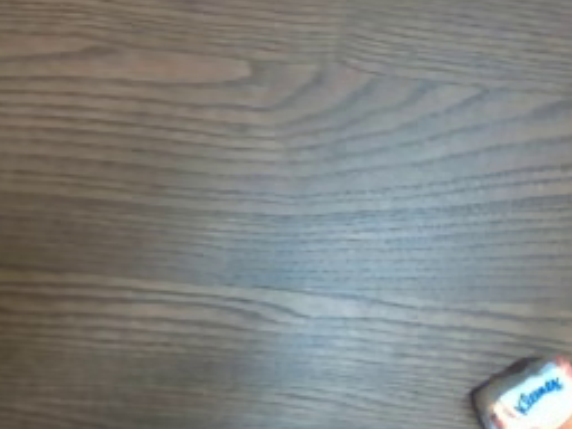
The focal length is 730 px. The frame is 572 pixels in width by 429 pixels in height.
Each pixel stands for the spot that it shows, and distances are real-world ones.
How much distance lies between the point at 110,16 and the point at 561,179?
26.5 centimetres

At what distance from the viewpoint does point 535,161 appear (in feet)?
1.363

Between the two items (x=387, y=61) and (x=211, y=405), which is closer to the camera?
(x=211, y=405)

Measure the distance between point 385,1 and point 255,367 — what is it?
0.215 metres

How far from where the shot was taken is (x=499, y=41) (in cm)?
42.2

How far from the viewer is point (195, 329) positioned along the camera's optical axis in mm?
386

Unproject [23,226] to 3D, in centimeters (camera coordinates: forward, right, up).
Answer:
(38.3, -13.9, -0.7)

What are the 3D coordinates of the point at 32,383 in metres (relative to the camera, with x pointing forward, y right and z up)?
(0.374, -0.134, -0.089)

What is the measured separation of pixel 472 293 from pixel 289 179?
0.393 ft

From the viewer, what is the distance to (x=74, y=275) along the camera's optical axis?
38.3 centimetres

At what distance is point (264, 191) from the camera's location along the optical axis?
39.8cm

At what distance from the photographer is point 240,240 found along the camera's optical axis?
394mm

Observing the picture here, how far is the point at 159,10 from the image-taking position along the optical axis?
40.4 centimetres

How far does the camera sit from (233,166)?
0.398 meters

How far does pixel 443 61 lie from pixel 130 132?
0.582 feet

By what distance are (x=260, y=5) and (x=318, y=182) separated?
4.00 inches

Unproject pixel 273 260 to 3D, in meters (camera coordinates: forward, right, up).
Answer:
(0.394, -0.007, -0.025)

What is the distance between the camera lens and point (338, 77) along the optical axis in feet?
1.345

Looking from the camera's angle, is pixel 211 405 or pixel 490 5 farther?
pixel 490 5

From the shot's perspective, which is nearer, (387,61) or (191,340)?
(191,340)
